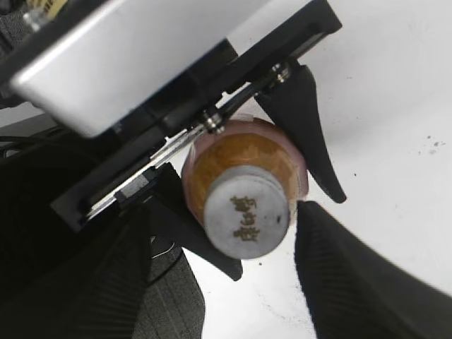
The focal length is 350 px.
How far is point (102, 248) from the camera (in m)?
0.087
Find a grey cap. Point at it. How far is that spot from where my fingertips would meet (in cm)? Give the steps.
Where the fingertips would meet: pixel (224, 229), depth ≈ 12.1 cm
Grey cap: pixel (247, 215), depth ≈ 11.5 cm
Forward = object depth − fingertip depth = 11.5 − 12.1 = -0.6 cm
Right of the fingertips ≈ 0.8 cm
Down from the fingertips ≈ -0.6 cm
Distance = √(forward² + right² + down²) = √((-0.6)² + 0.8² + (-0.6)²) = 1.2 cm
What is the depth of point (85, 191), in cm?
16.7
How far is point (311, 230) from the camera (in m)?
0.101
